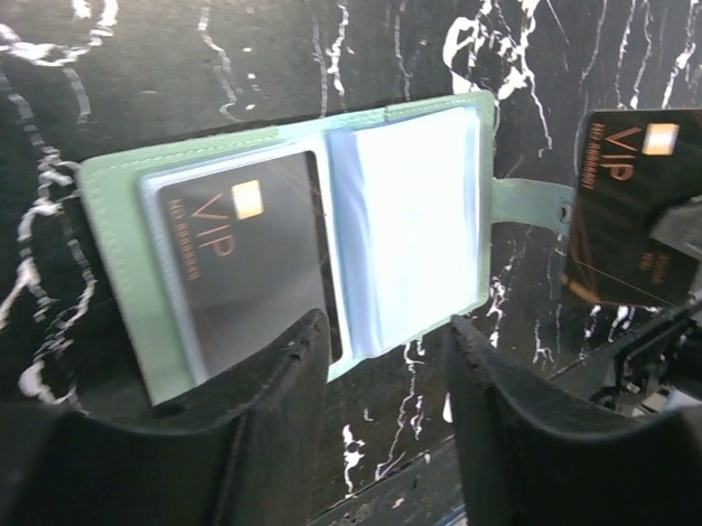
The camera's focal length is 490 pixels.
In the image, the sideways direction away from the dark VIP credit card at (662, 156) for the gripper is left.
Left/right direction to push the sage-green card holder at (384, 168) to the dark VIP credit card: right.
